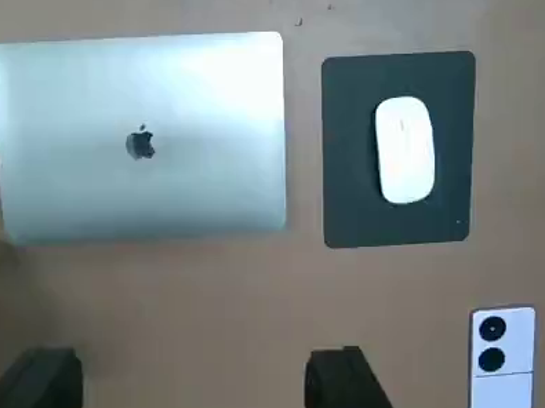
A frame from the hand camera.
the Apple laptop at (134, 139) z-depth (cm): 55.1
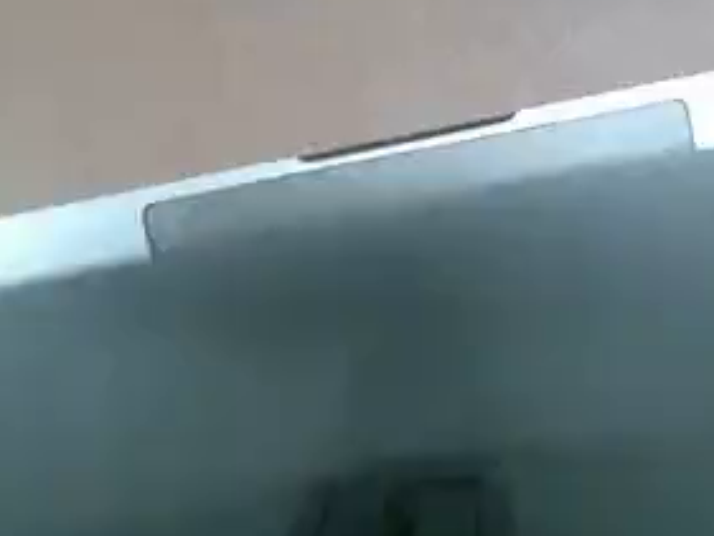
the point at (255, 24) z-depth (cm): 24.8
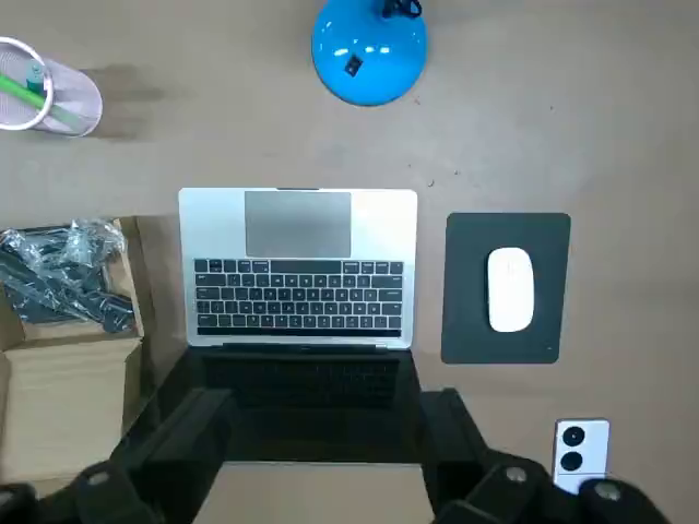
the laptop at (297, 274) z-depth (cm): 55.8
